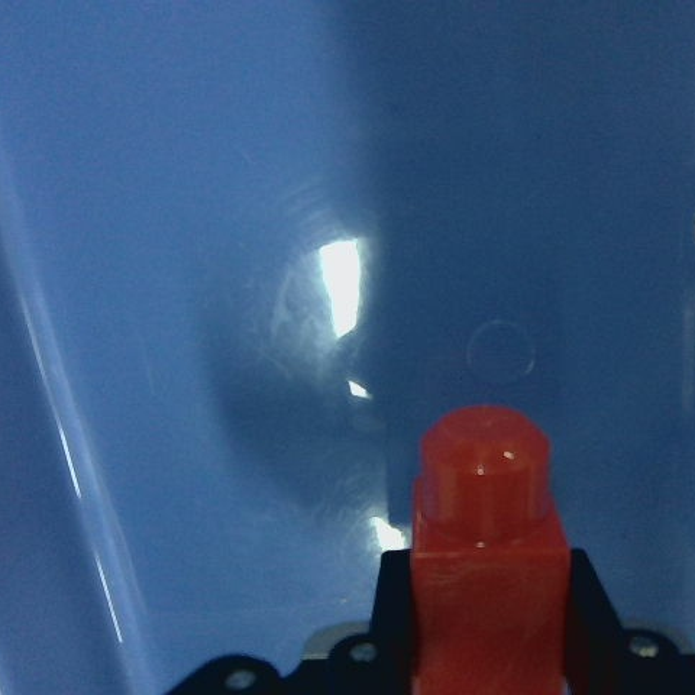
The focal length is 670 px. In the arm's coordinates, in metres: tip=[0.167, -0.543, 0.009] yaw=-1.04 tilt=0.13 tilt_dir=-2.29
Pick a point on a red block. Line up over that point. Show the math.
Red block: pixel (485, 581)
Spot straight below the gripper: (477, 560)
Error right in the image ~ -0.002 m
Error up in the image ~ 0.020 m, after correcting for the viewing angle (in raw pixels, the point is below the landing spot)
Image right, in the arm's axes = (cos(yaw), sin(yaw)) = (cos(-1.04), sin(-1.04)) = (0.506, -0.862)
Image up, in the arm's axes = (-sin(yaw), cos(yaw)) = (0.862, 0.506)
Move = error right * image right + error up * image up = -0.002 * (0.506, -0.862) + 0.020 * (0.862, 0.506) = (0.016, 0.012) m
Target = tip + move = (0.167, -0.543) + (0.016, 0.012) = (0.183, -0.531) m
Distance to move = sqrt(0.016**2 + 0.012**2) = 0.02000 m
Lined up to begin with (within 0.02 m)? 0.02000 >= 0.02, so no
